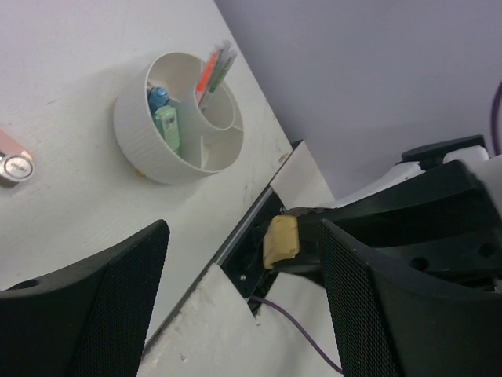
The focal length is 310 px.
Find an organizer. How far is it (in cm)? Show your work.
Pixel: (212, 135)
Edge pixels: (134, 79), (224, 169)
Size in pixels = sqrt((224 - 134)**2 + (169 - 79)**2) = 127 px
True size ~ 14.7 cm
Depth = focal length * true size / size in pixels = 310 * 14.7 / 127 = 35.9 cm
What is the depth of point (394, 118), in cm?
60.7
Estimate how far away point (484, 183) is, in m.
0.182
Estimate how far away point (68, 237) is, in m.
0.310
